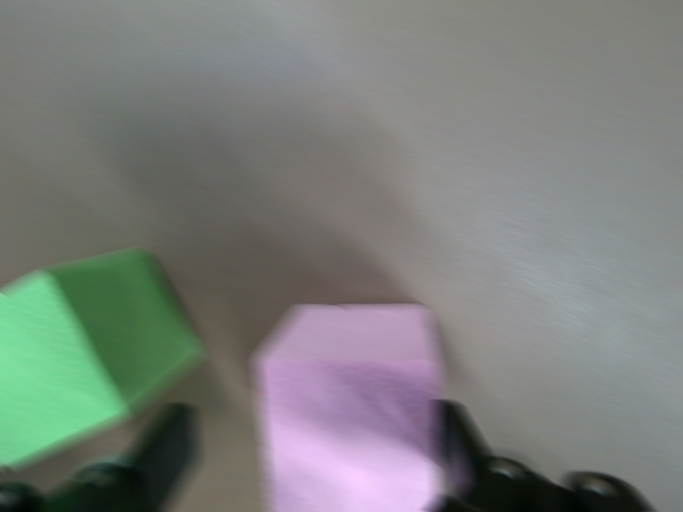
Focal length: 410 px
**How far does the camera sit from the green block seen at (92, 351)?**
Approx. 0.151 m

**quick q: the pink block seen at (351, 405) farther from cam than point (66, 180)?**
Nope

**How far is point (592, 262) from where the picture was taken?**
Approx. 0.180 m

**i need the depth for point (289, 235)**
Approx. 0.193 m

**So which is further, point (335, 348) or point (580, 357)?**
Point (580, 357)

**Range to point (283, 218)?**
Approx. 0.192 m

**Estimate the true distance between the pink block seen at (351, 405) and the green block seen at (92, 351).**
Approx. 0.098 m

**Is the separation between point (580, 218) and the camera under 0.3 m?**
Yep

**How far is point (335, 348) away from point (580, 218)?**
Approx. 0.121 m

